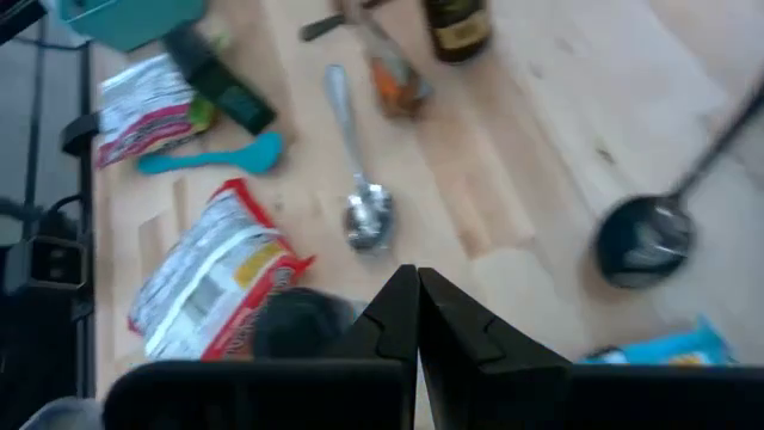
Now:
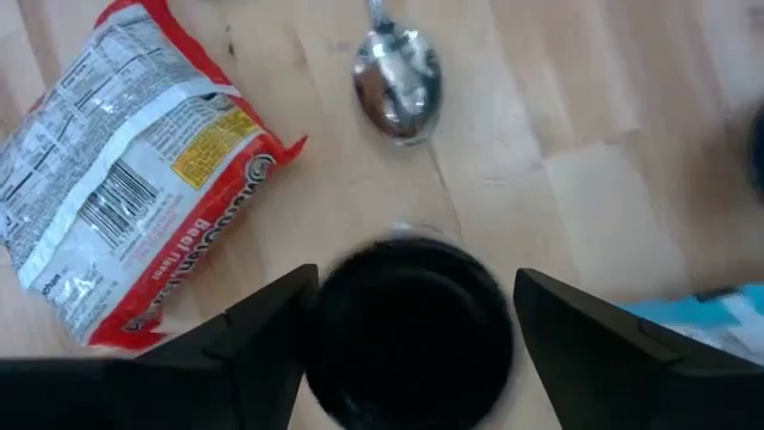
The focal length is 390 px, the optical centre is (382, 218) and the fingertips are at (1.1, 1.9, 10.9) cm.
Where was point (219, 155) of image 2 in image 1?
[258, 268]
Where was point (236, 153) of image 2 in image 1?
[268, 266]
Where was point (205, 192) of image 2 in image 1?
[249, 291]
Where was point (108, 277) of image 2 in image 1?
[191, 346]
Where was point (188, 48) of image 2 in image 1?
[253, 209]
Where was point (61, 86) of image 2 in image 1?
[185, 236]
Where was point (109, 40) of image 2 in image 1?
[211, 209]
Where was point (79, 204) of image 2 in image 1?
[182, 302]
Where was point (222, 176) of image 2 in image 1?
[260, 280]
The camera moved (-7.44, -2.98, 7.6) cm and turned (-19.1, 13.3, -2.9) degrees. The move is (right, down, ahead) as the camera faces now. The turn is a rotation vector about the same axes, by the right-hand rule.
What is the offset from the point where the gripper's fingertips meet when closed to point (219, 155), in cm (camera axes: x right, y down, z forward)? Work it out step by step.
Match in image 1: (258, 268)
Lens distortion: small
With the camera's turn undone = (258, 268) rotated by (19.1, -13.3, 2.9) degrees = (145, 124)
Parallax in x = 145 − 219 = -74 px
Pixels from centre = 145 − 382 = -237 px
Depth = (focal length × move right − pixels from centre × move ahead) / parallax = (390 × (-7.44) − (-237) × 7.6) / (-74) = (-2901.6 − (-1801.2)) / (-74) = -1100.4 / (-74) = 14.9 cm
Right of the camera = (x − centre x) × depth / focal length = (219 − 382) × 14.9 / 390 = -6.2 cm
Down from the camera = (y − centre y) × depth / focal length = (155 − 218) × 14.9 / 390 = -2.4 cm
Offset = (right, down, depth) − fingertips = (-6.2, -2.4, 14.9) − (1.1, 1.9, 10.9) = (-7.3, -4.3, 4.0) cm
Would the fingertips close on that exact spot? no
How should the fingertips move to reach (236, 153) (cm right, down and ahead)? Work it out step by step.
Match in image 1: (268, 266)
Lens distortion: small
With the camera's turn undone = (268, 266) rotated by (19.1, -13.3, 2.9) degrees = (157, 123)
Parallax in x = 157 − 236 = -79 px
Pixels from centre = 157 − 382 = -225 px
Depth = (focal length × move right − pixels from centre × move ahead) / parallax = (390 × (-7.44) − (-225) × 7.6) / (-79) = (-2901.6 − (-1710)) / (-79) = -1191.6 / (-79) = 15.1 cm
Right of the camera = (x − centre x) × depth / focal length = (236 − 382) × 15.1 / 390 = -5.7 cm
Down from the camera = (y − centre y) × depth / focal length = (153 − 218) × 15.1 / 390 = -2.5 cm
Offset = (right, down, depth) − fingertips = (-5.7, -2.5, 15.1) − (1.1, 1.9, 10.9) = (-6.8, -4.4, 4.2) cm
Would the fingertips close on that exact spot? no
